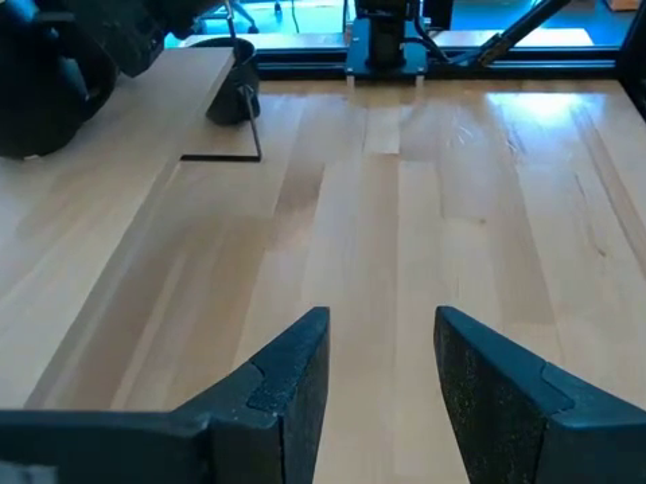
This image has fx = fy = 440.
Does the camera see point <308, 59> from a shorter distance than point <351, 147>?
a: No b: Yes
a
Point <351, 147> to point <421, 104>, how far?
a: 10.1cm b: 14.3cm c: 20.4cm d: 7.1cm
b
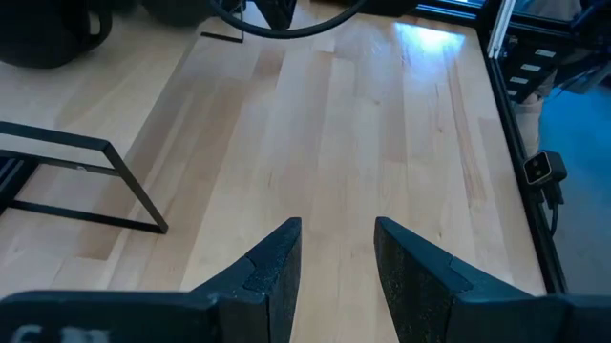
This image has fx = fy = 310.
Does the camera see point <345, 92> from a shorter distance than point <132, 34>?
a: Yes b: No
b
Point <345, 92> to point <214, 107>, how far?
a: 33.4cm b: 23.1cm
b
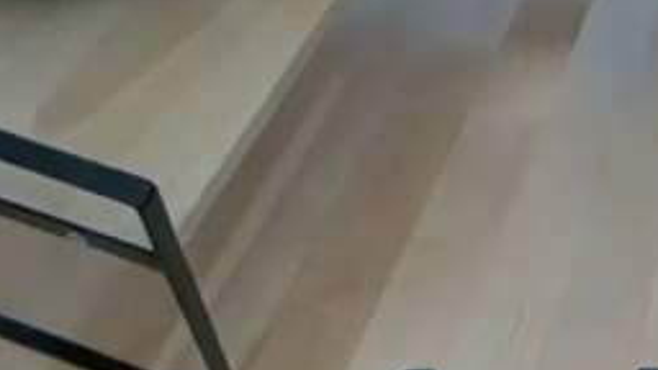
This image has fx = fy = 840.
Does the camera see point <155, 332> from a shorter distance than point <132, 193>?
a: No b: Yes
a
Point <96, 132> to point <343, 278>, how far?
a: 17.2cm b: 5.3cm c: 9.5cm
a
